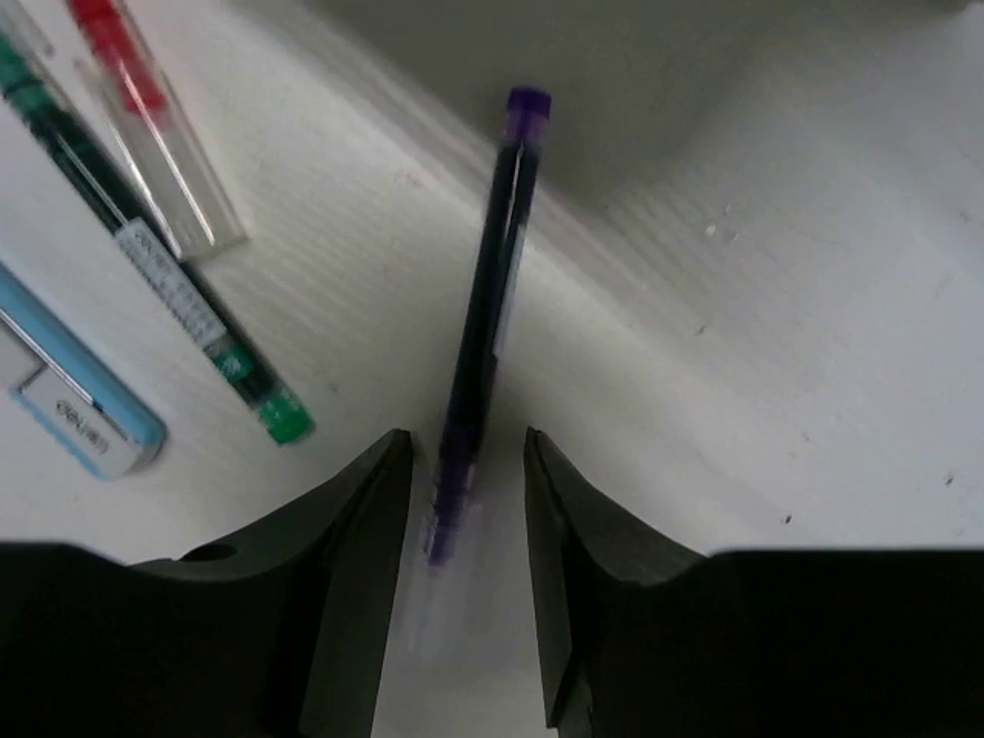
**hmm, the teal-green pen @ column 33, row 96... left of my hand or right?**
left

